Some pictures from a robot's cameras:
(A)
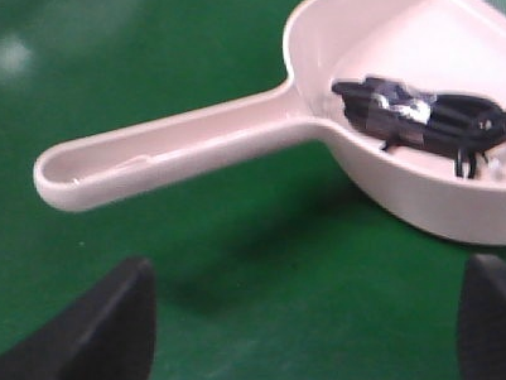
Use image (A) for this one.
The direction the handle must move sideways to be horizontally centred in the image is right.
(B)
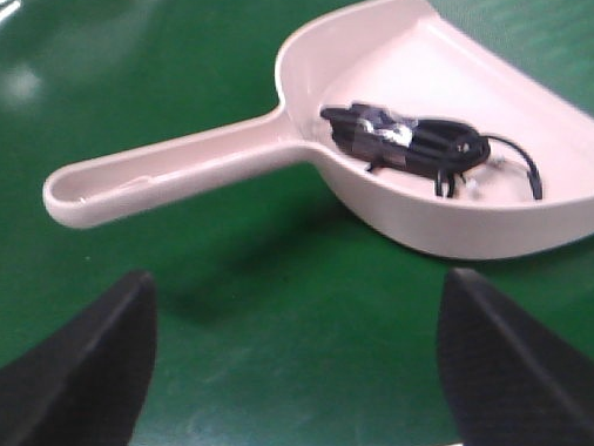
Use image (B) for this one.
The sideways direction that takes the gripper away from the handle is right.
